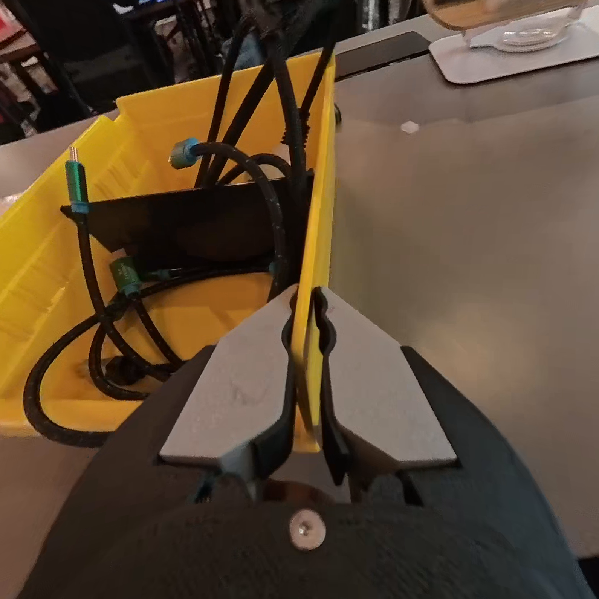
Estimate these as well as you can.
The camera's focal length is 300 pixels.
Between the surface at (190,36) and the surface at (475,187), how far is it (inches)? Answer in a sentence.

The vector from the surface at (475,187) to the surface at (190,36) has a length of 77.1 in.

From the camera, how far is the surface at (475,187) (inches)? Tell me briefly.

The surface at (475,187) sits 10.8 in from the camera.

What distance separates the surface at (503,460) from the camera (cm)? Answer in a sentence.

The range from the camera to the surface at (503,460) is 6.0 cm.

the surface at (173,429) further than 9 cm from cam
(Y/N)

N.

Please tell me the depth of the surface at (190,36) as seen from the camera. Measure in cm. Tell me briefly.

The depth of the surface at (190,36) is 164.1 cm.

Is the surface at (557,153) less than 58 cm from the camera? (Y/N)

Y.

